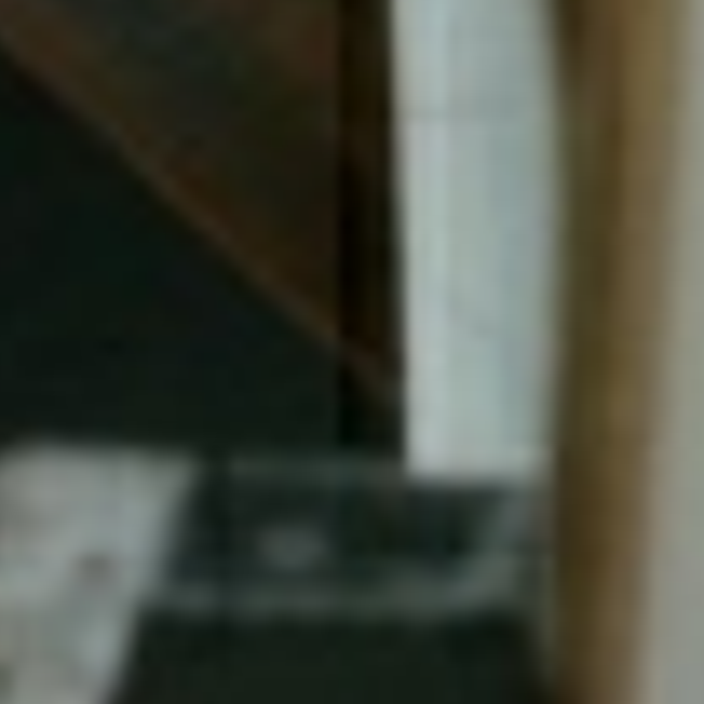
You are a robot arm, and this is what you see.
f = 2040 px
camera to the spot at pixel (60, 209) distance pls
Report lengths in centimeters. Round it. The camera sees the spot at pixel (60, 209) at a depth of 65 centimeters.
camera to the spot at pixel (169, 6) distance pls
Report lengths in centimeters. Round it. The camera sees the spot at pixel (169, 6) at a depth of 38 centimeters.
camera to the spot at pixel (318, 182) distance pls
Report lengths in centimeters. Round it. The camera sees the spot at pixel (318, 182) at a depth of 37 centimeters.
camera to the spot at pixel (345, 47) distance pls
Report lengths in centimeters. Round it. The camera sees the spot at pixel (345, 47) at a depth of 38 centimeters.
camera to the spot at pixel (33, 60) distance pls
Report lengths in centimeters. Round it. The camera sees the spot at pixel (33, 60) at a depth of 38 centimeters.
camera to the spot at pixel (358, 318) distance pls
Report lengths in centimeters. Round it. The camera sees the spot at pixel (358, 318) at a depth of 37 centimeters.
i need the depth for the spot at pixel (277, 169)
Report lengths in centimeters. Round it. Along the camera's viewing axis, the spot at pixel (277, 169) is 37 centimeters out.
